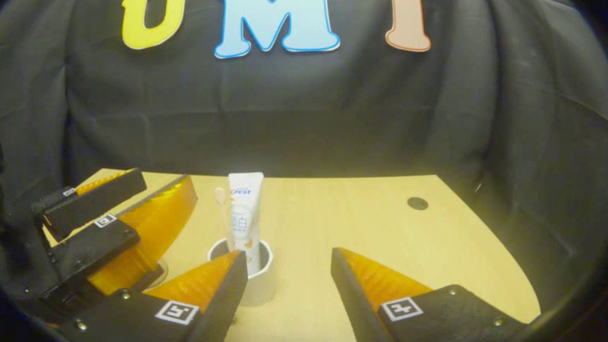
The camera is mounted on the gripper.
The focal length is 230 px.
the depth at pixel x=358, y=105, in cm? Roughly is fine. Depth: 59 centimeters.
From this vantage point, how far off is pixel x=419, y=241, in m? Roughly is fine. Pixel x=419, y=241 sits about 0.36 meters away.
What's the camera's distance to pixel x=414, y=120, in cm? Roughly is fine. Around 60 centimeters.
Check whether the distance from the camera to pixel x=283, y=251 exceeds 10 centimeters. yes
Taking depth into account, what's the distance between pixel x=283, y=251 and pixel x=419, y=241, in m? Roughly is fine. Straight line: 0.25 meters.
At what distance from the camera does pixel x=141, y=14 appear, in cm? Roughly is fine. I'd estimate 44 centimeters.
